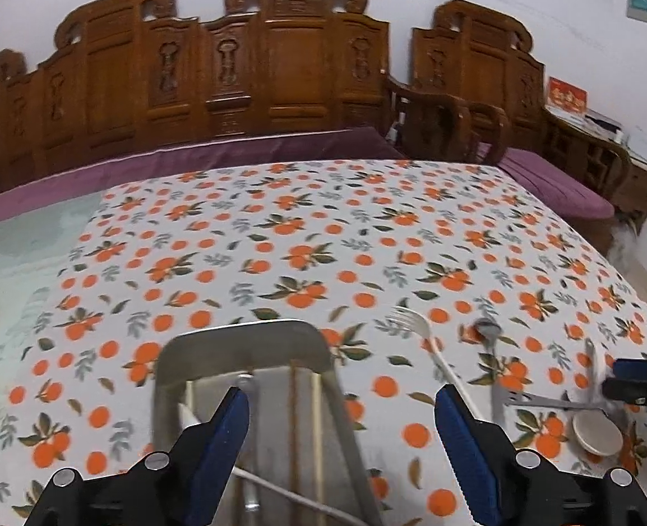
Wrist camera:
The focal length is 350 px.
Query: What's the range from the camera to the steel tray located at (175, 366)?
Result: Around 0.233 meters.
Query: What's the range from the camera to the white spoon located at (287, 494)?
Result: Around 0.188 meters.
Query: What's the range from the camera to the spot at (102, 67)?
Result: Around 0.954 meters.
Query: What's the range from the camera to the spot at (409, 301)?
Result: Around 0.347 meters.
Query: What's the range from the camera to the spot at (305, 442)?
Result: Around 0.222 meters.
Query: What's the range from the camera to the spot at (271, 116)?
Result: Around 1.174 meters.
